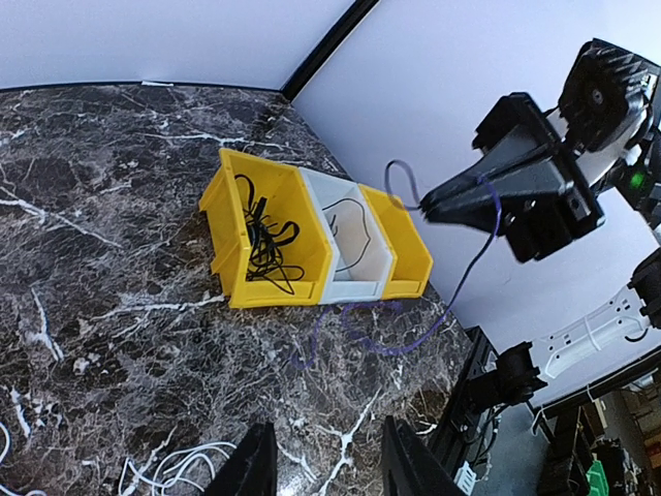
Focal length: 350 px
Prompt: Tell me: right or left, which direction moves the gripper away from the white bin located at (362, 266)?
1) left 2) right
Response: 1

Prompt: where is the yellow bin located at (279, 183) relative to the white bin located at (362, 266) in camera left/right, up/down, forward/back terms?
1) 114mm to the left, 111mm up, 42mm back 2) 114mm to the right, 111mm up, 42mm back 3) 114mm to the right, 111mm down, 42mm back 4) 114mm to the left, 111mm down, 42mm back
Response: 1

